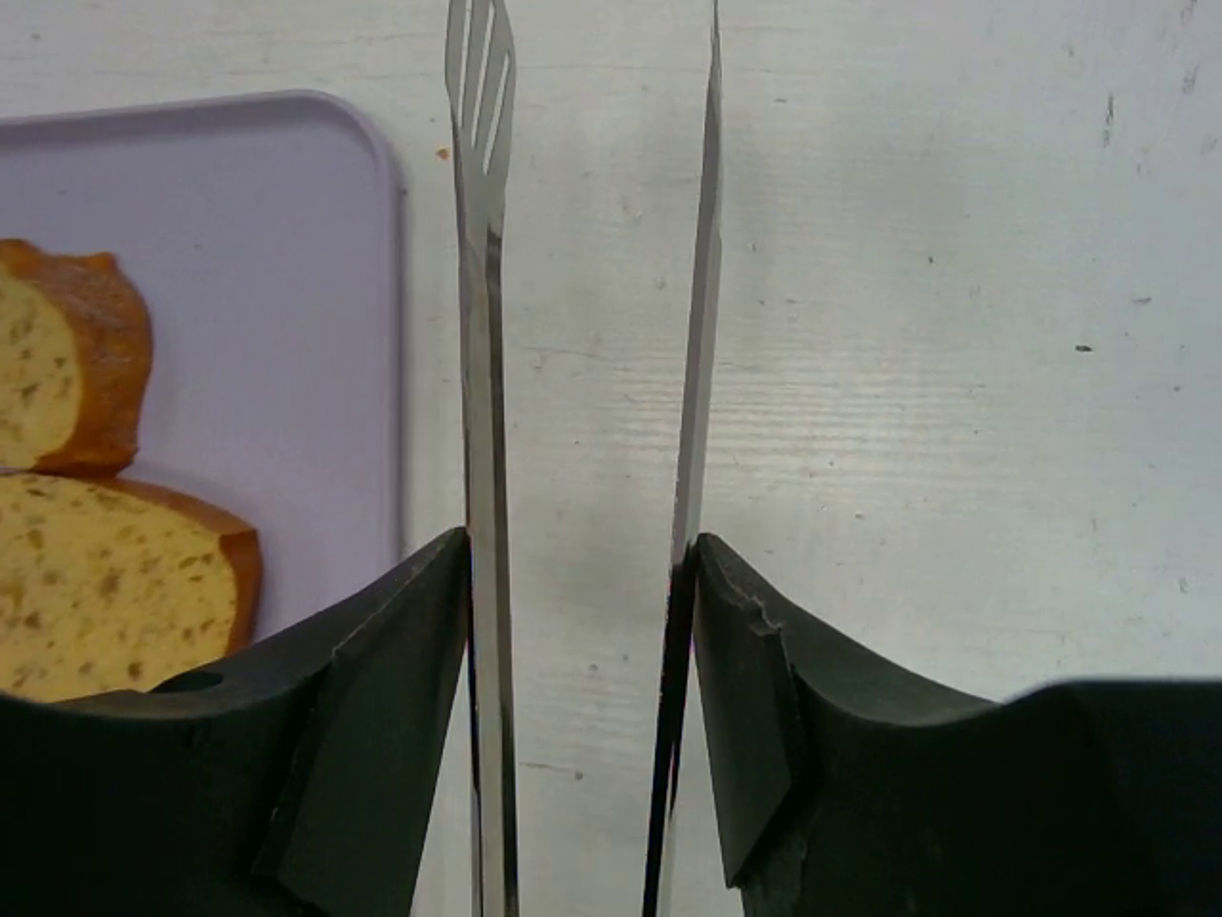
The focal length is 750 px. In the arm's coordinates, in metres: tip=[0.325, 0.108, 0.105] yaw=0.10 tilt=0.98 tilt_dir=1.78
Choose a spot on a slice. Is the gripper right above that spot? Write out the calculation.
Slice: pixel (73, 316)
Where the gripper would land: (635, 546)
Offset right in the picture ≈ -0.182 m
Offset up in the picture ≈ 0.072 m
Picture right, in the arm's axes = (cos(yaw), sin(yaw)) = (cos(0.10), sin(0.10)) = (0.995, 0.100)
Picture up, in the arm's axes = (-sin(yaw), cos(yaw)) = (-0.100, 0.995)
Move = offset right × picture right + offset up × picture up = -0.182 × (0.995, 0.100) + 0.072 × (-0.100, 0.995) = (-0.188, 0.053) m
New position = tip + move = (0.325, 0.108) + (-0.188, 0.053) = (0.137, 0.161) m
Distance to move = √((-0.188)² + 0.053²) = 0.195 m
Lined up (within 0.02 m)? 0.195 ≥ 0.02, so no
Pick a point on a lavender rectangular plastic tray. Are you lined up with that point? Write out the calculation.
Lavender rectangular plastic tray: pixel (249, 211)
Where the gripper would land: (635, 546)
Offset right in the picture ≈ -0.135 m
Offset up in the picture ≈ 0.114 m
Picture right, in the arm's axes = (cos(yaw), sin(yaw)) = (cos(0.10), sin(0.10)) = (0.995, 0.100)
Picture up, in the arm's axes = (-sin(yaw), cos(yaw)) = (-0.100, 0.995)
Move = offset right × picture right + offset up × picture up = -0.135 × (0.995, 0.100) + 0.114 × (-0.100, 0.995) = (-0.146, 0.100) m
New position = tip + move = (0.325, 0.108) + (-0.146, 0.100) = (0.179, 0.208) m
Distance to move = √((-0.146)² + 0.100²) = 0.177 m
Lined up (within 0.02 m)? 0.177 ≥ 0.02, so no
